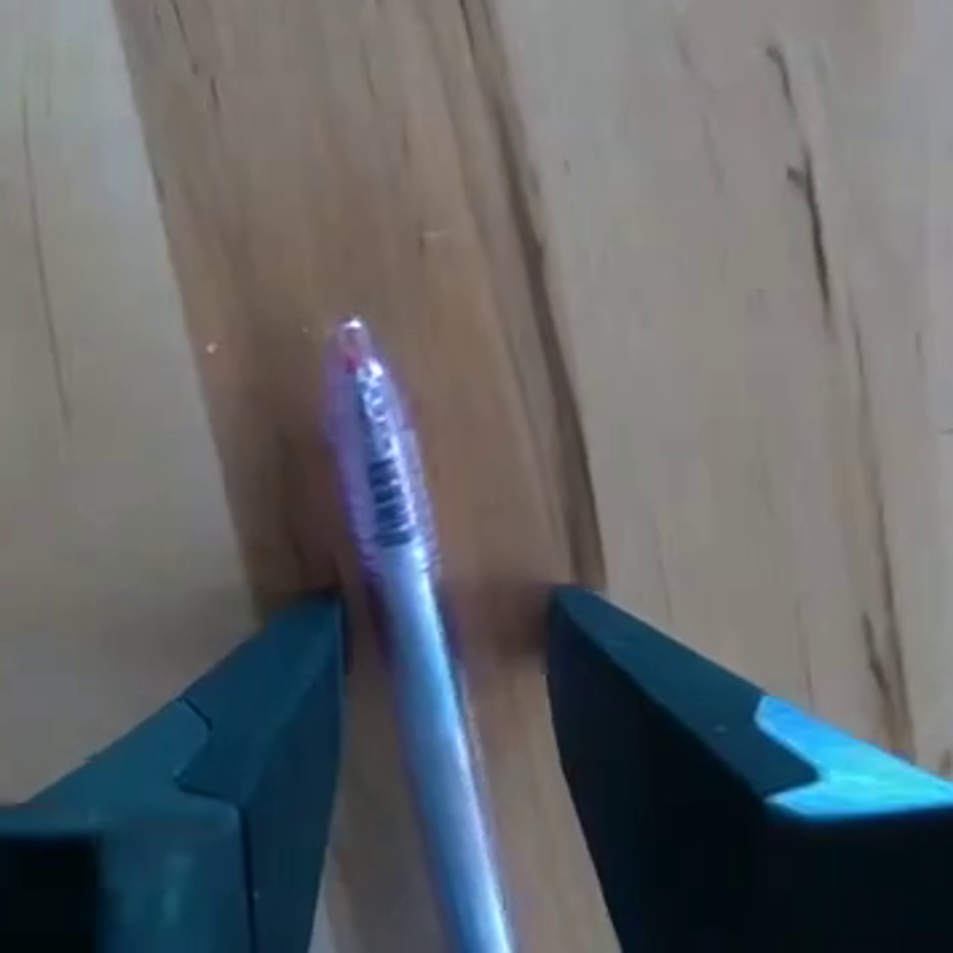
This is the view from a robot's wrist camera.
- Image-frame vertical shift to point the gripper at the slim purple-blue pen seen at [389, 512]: Up
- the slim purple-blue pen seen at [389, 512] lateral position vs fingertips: 0.8 cm left
